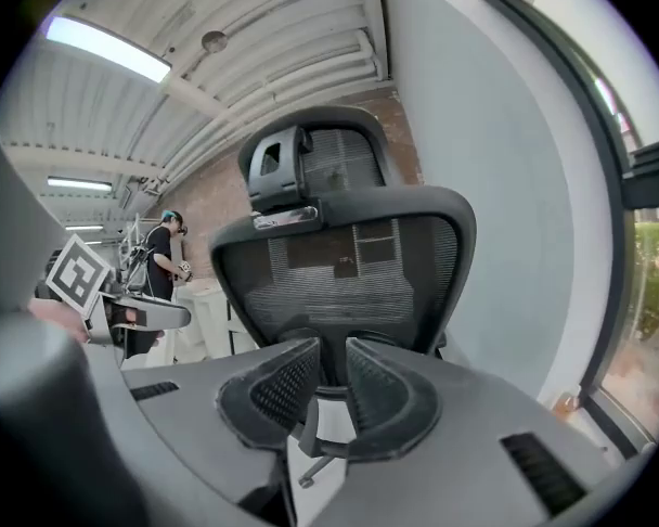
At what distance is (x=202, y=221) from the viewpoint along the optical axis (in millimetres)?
1986

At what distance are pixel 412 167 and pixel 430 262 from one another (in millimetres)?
1348

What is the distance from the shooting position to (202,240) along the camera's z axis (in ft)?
6.631

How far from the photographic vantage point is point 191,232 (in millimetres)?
2095

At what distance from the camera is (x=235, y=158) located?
1.689 meters

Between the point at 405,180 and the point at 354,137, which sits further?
the point at 405,180

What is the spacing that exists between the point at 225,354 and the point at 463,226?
1.865 m

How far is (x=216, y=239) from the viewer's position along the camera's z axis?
0.959ft

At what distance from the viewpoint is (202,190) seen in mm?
1935

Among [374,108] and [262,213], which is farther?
[374,108]

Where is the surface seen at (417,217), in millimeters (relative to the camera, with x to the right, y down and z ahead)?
(114, -59, 190)

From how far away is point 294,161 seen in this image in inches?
6.45

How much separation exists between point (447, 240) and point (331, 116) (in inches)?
9.36

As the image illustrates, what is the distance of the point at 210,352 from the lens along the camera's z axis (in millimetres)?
1414

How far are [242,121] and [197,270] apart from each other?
2130 millimetres

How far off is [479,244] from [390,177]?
650 mm

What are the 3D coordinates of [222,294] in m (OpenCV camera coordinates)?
(-1.025, 0.302, 1.408)

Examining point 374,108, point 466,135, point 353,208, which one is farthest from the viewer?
point 374,108

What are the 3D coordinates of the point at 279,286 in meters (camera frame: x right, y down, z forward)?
(-0.100, 0.047, 0.317)

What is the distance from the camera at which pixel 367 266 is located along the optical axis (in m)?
0.251

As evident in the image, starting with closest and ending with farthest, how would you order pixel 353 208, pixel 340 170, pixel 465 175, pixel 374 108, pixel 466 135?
pixel 353 208, pixel 340 170, pixel 466 135, pixel 465 175, pixel 374 108

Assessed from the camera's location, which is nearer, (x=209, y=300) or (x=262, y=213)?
(x=262, y=213)

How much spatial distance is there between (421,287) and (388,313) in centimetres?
7.2
